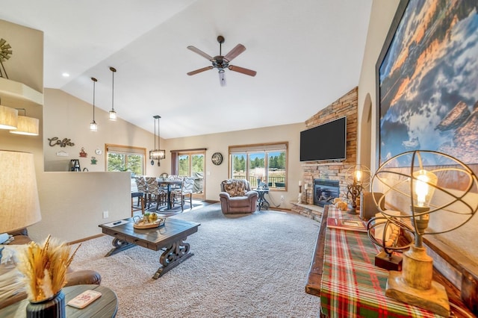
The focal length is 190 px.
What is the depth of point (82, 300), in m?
1.024
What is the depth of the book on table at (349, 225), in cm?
133.5
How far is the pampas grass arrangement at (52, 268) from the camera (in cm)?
77.0
